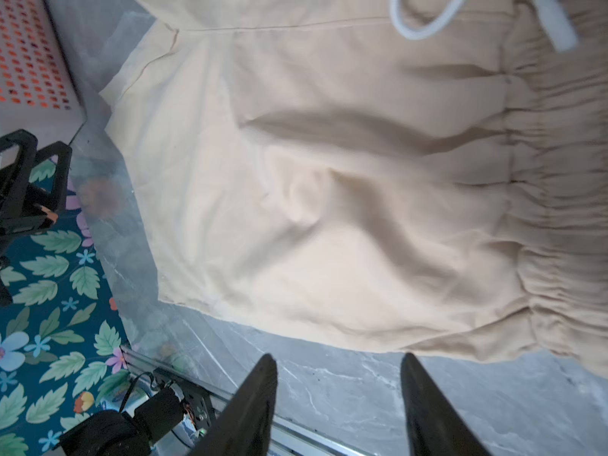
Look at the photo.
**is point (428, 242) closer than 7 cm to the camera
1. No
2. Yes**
1

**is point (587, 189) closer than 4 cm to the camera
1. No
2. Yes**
1

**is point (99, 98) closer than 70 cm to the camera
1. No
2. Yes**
2

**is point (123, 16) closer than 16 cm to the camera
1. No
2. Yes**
1

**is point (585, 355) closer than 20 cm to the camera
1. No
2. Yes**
2

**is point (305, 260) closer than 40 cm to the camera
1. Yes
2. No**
1

